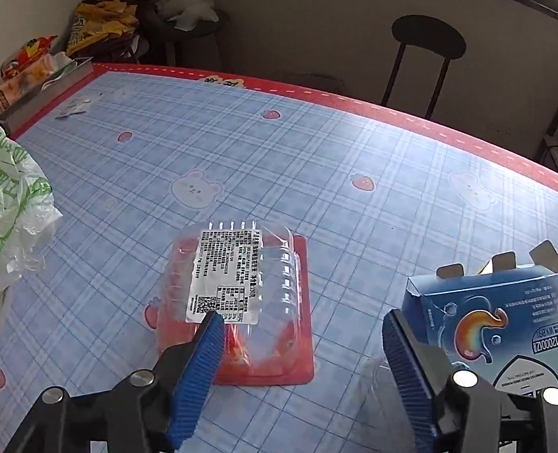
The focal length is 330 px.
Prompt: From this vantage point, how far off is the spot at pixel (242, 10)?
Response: 110 cm.

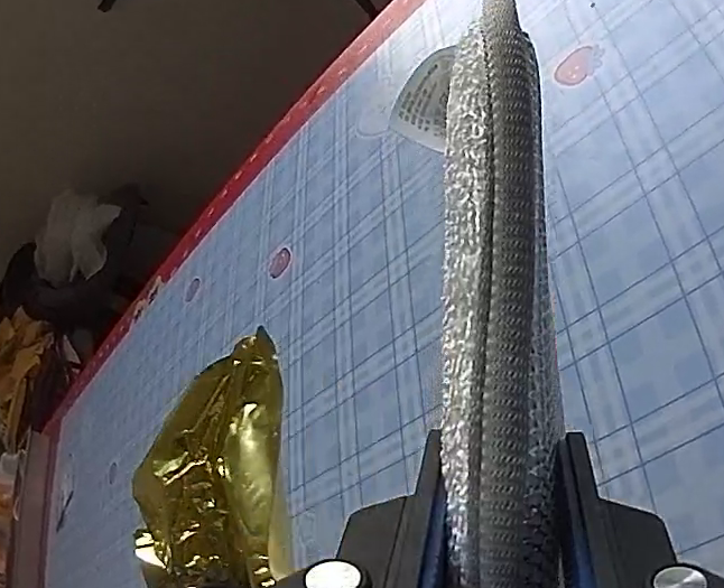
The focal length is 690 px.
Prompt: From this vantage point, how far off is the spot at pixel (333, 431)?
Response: 37 cm.

